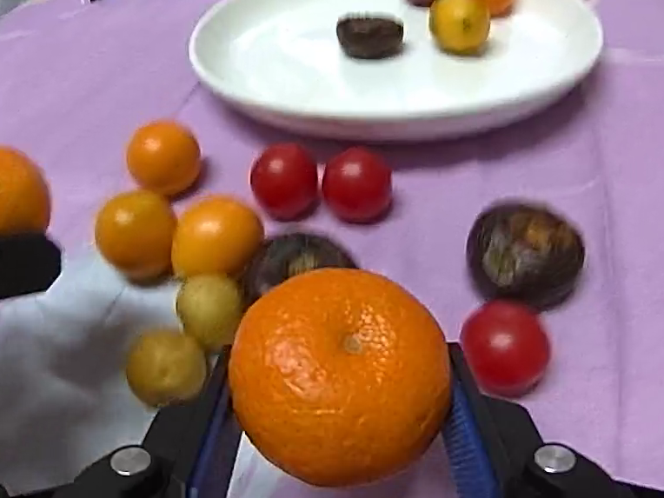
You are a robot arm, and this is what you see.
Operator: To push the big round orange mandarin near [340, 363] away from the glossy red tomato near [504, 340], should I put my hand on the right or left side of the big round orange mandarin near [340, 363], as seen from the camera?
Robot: right
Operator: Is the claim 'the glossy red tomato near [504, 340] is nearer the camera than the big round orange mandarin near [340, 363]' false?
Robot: yes
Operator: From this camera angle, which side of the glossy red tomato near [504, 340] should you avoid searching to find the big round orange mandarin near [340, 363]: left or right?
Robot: right
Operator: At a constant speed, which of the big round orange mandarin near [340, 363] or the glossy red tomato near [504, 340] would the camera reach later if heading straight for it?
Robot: the glossy red tomato
